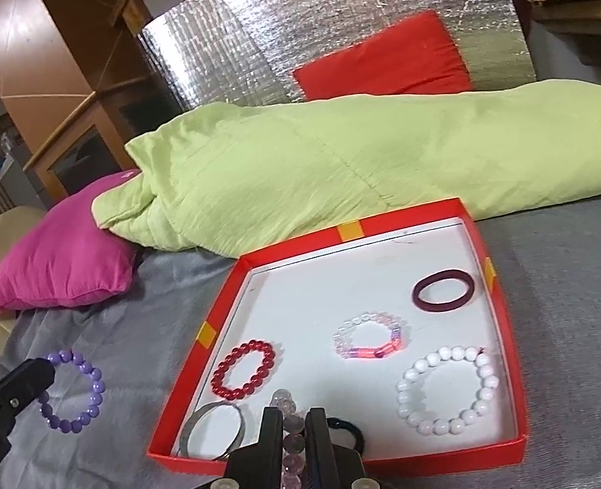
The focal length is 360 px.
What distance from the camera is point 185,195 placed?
46.5 cm

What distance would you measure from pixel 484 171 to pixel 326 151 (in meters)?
0.177

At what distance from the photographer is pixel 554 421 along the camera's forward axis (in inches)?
5.88

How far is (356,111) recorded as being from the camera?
422 millimetres

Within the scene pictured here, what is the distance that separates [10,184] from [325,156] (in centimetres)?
479.0

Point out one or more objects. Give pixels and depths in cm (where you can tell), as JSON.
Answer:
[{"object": "pink-and-clear bracelet", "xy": [368, 342]}, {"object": "green quilt", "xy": [371, 158], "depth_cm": 39.3}, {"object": "red box lid", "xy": [199, 353], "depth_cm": 32.2}, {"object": "magenta pillow", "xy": [67, 257], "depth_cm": 56.8}, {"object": "red bead bracelet", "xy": [244, 371]}, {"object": "purple bead bracelet", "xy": [73, 391]}]

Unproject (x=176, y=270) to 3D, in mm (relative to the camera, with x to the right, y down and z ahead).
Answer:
(-207, 39, 577)

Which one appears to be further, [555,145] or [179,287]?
[179,287]

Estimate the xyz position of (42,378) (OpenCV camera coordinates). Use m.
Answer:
(-0.158, 0.072, 0.165)

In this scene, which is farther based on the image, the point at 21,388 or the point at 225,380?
the point at 225,380

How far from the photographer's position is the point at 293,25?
84.2cm

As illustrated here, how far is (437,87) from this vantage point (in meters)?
0.739

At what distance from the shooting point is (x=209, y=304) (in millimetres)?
438

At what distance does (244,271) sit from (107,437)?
0.829ft

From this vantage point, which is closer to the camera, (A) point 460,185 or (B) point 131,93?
(A) point 460,185

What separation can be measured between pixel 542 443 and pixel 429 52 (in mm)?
850

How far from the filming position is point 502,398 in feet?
0.575

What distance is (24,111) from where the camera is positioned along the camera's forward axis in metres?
0.872
